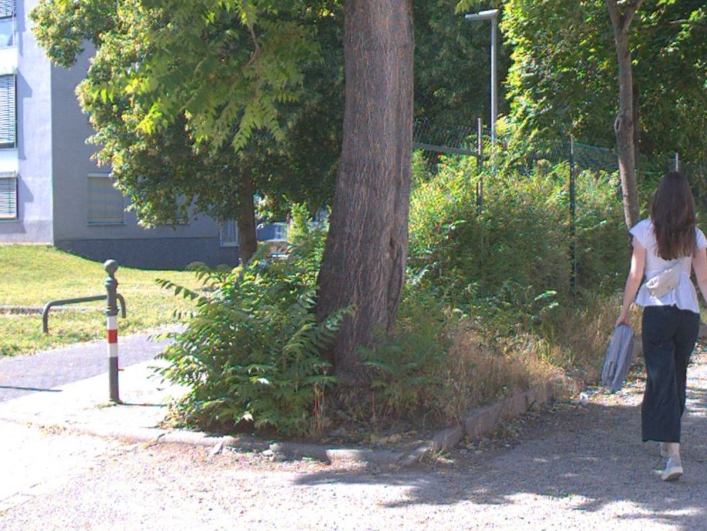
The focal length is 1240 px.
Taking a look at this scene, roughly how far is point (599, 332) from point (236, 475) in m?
5.52

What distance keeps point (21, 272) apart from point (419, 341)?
2541 cm

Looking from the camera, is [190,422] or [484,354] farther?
[484,354]

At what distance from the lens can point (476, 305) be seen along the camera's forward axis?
30.4ft

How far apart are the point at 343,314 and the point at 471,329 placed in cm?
166

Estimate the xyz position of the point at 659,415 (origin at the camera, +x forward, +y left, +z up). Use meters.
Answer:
(6.87, -1.71, -0.80)

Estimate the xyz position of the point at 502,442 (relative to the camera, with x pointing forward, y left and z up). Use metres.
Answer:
(7.87, -0.95, -1.07)

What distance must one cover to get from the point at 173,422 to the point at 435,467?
212 centimetres

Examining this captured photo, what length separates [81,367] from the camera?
11.9 meters

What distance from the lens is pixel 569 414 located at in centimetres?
881

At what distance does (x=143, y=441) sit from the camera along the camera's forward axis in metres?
8.18

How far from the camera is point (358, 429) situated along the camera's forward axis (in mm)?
7815

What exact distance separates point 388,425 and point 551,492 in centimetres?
143

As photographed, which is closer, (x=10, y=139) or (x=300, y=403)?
(x=300, y=403)

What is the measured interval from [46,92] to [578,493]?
34.6 metres

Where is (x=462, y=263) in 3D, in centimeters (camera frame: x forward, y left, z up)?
(1093, -96, 2)

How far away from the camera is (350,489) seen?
8113 mm

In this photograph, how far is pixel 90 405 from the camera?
957 cm

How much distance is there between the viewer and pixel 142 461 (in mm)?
7648

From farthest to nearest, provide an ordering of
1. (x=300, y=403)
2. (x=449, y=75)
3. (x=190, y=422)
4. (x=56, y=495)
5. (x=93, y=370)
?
(x=449, y=75) > (x=93, y=370) > (x=190, y=422) > (x=300, y=403) > (x=56, y=495)

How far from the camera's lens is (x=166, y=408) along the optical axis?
8.62 meters

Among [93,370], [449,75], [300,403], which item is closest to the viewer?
[300,403]

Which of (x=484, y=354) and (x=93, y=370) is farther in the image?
(x=93, y=370)
